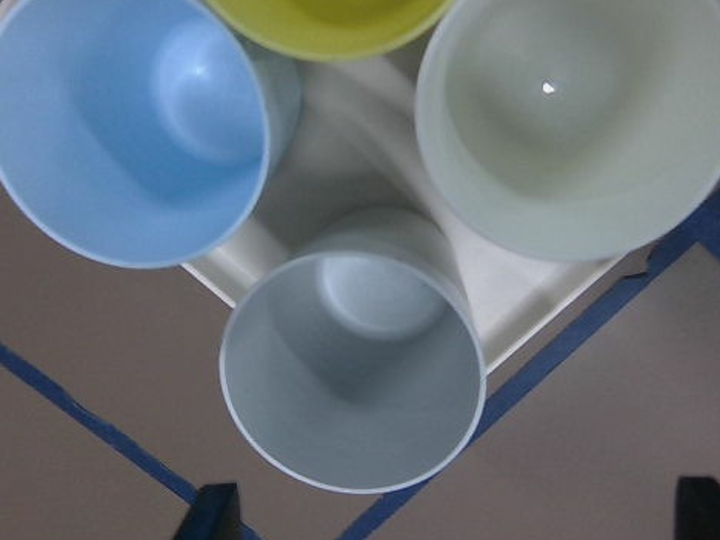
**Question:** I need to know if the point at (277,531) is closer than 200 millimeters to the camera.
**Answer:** no

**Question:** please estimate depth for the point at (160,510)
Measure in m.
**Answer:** roughly 0.334 meters

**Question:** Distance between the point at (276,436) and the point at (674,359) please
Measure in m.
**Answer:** roughly 0.158 meters

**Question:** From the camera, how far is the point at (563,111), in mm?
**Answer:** roughly 238 millimeters

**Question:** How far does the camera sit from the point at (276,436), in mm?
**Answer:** roughly 224 millimeters

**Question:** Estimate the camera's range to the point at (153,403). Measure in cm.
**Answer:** roughly 31.4 centimeters

